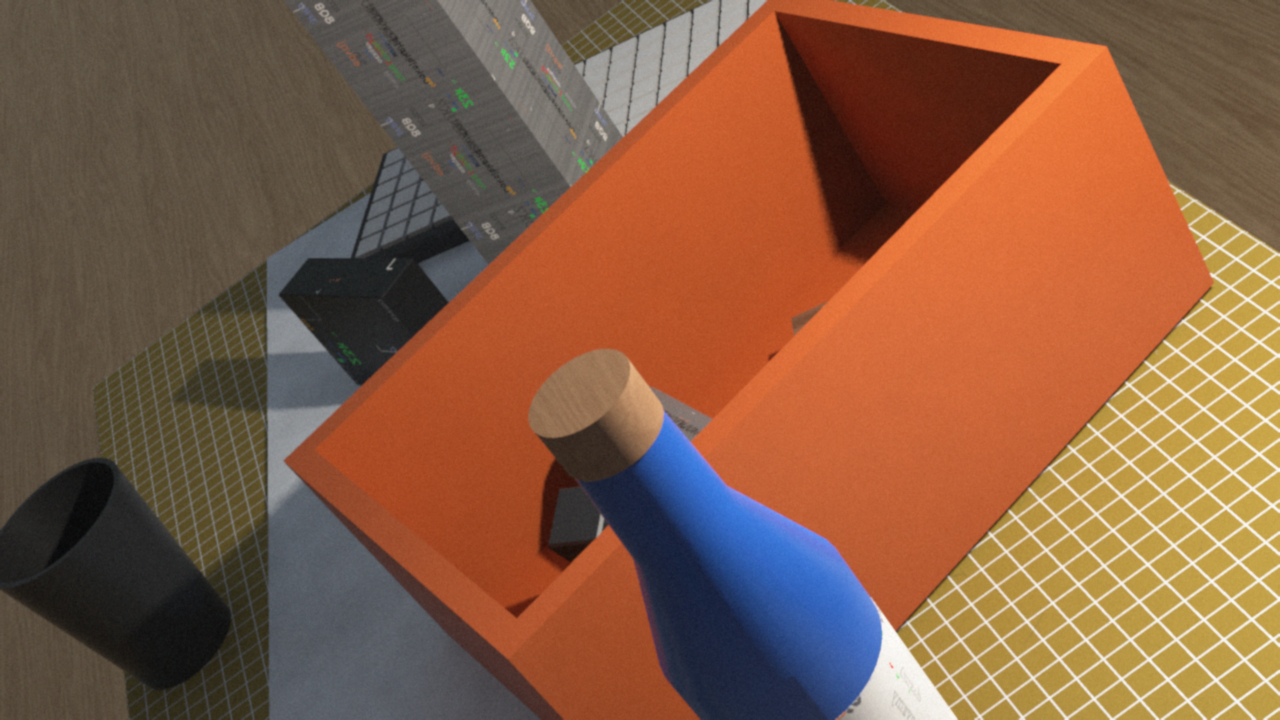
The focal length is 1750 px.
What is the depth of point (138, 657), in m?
0.852
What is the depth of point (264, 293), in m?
1.136
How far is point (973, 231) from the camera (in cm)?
61.2
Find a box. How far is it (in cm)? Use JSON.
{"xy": [362, 307], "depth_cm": 89.7}
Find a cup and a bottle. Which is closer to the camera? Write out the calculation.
Cup: pixel (112, 575), depth ≈ 82.1 cm
Bottle: pixel (725, 567), depth ≈ 45.8 cm
Depths: 45.8 < 82.1
Closer: bottle
